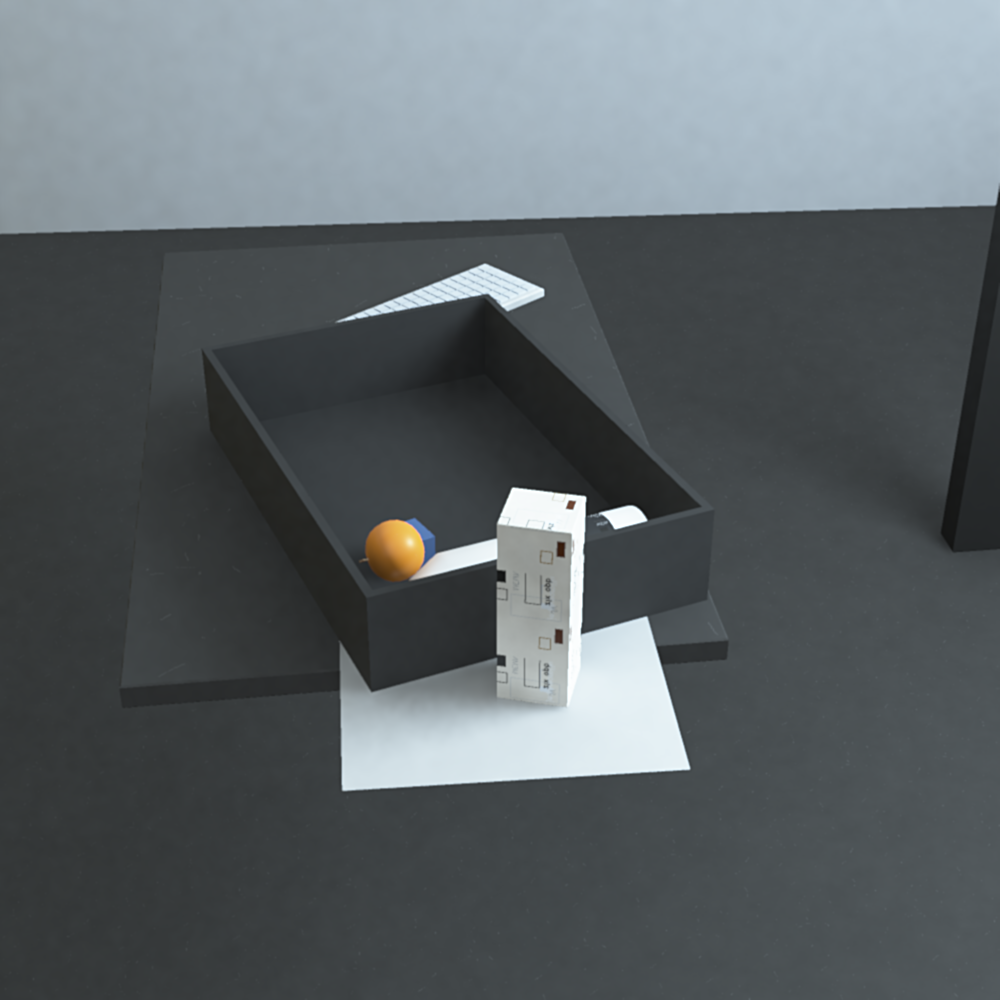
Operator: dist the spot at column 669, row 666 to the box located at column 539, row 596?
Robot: 1.27 m
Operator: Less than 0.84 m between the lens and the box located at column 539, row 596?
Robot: no
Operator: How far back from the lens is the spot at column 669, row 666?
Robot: 2.86 m
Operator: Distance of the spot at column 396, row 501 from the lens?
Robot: 2.03 m
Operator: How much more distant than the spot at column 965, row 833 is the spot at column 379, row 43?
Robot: 1.74 m
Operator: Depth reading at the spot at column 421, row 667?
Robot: 1.73 m
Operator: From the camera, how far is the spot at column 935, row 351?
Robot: 3.87 m
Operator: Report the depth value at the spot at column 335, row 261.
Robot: 2.64 m
